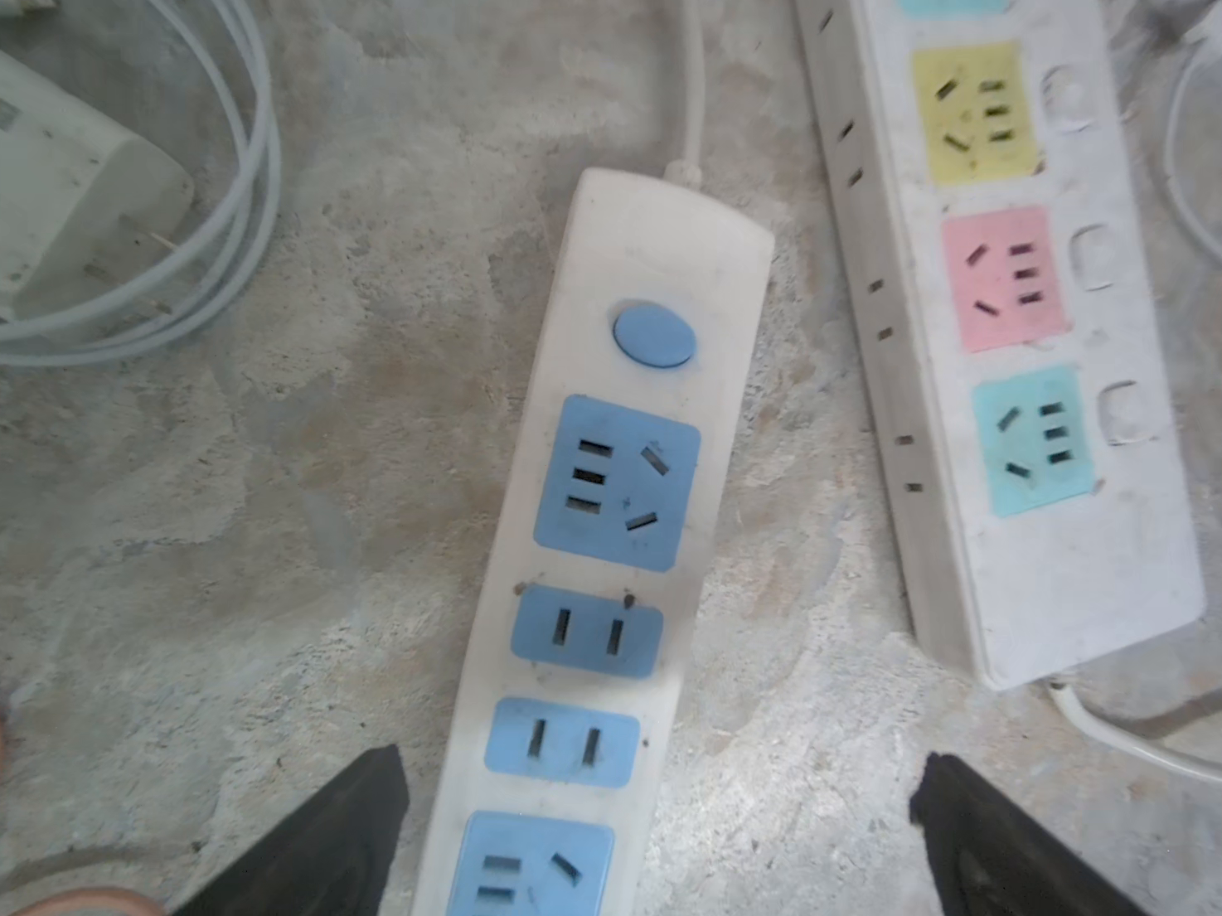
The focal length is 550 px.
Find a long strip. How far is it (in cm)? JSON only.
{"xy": [1006, 584], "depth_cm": 15.3}
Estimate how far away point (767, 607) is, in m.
0.171
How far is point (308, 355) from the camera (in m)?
0.146
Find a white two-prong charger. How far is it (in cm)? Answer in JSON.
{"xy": [7, 177], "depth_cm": 11.5}
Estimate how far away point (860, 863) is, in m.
0.175
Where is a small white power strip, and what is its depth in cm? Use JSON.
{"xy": [627, 289], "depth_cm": 13.5}
